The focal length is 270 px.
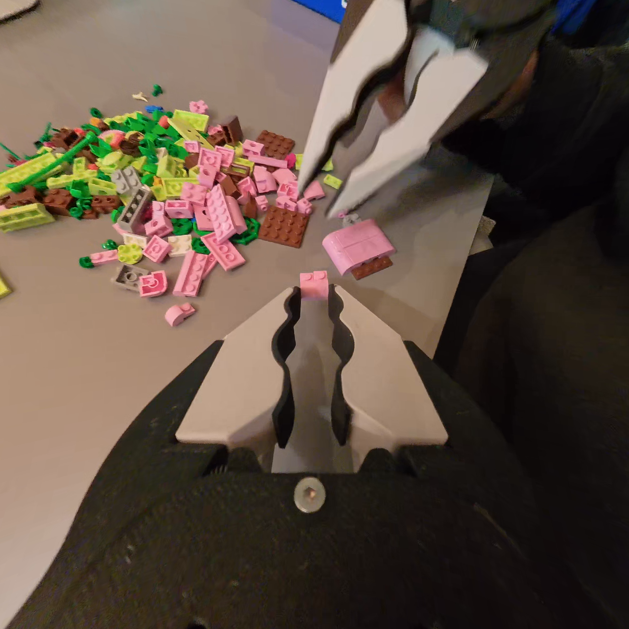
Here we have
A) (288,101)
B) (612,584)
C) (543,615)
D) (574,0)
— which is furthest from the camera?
(574,0)

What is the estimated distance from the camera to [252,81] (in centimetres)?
27.7

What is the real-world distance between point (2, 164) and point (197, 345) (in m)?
0.221

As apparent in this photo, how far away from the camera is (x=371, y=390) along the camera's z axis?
76 millimetres

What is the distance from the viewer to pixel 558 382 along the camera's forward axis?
4.99 inches

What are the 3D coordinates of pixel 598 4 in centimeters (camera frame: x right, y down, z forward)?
(77.6, -84.6, 72.1)

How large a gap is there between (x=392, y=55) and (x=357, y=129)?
5.3 cm

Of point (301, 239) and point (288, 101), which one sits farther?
point (288, 101)

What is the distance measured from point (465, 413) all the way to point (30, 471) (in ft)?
0.669

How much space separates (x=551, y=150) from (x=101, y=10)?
0.494m

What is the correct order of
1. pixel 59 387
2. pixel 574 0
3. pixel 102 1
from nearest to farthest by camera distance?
pixel 59 387
pixel 102 1
pixel 574 0

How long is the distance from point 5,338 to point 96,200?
107 millimetres

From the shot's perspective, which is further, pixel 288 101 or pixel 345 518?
pixel 288 101

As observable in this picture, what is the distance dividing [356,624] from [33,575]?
17.6 centimetres

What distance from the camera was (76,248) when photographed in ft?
0.610

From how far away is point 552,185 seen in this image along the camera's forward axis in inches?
9.52

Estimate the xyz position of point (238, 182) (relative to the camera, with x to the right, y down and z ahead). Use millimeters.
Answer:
(-61, -107, 214)

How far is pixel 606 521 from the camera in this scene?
0.098m

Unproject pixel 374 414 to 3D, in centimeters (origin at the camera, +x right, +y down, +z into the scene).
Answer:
(1.6, 2.6, 7.0)

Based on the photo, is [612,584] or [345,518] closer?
[345,518]

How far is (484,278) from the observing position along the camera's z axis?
209 mm

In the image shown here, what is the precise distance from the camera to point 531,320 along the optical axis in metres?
0.152

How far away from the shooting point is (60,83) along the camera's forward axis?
24.9 centimetres
